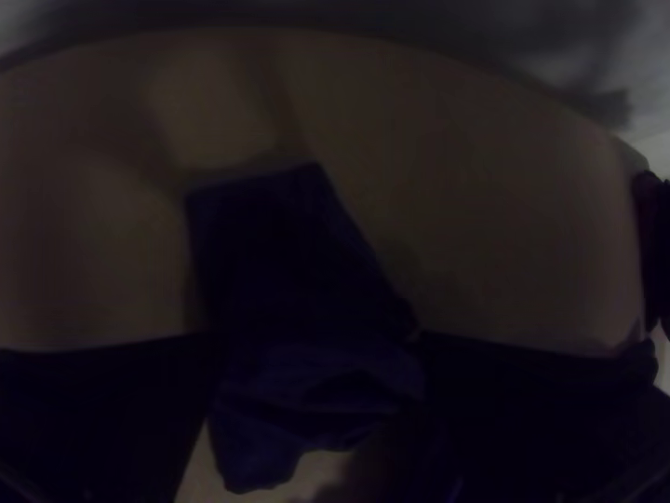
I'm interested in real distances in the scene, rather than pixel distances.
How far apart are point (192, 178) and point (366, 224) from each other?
4.09 inches

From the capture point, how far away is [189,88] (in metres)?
0.163

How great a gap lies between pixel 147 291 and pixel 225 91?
0.125 m

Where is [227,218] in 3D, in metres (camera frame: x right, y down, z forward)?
(-0.053, -0.016, 0.151)

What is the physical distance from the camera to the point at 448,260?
0.209 metres

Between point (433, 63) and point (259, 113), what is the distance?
16.0 cm

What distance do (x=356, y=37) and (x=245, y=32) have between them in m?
0.085

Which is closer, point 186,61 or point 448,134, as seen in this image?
point 186,61

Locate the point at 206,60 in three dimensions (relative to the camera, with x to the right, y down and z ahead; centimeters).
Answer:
(-8.2, -12.4, 16.8)

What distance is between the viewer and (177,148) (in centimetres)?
15.8

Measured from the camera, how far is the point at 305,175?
0.171 metres

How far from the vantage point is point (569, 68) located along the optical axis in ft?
1.118

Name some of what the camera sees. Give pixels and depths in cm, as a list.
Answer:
- blue cloth (281, 242): 15.2 cm

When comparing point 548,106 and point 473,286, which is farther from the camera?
point 548,106

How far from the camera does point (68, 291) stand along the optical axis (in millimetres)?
129

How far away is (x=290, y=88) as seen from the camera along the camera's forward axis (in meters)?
0.185

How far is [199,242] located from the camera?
5.96 inches

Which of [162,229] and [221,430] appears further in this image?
[162,229]
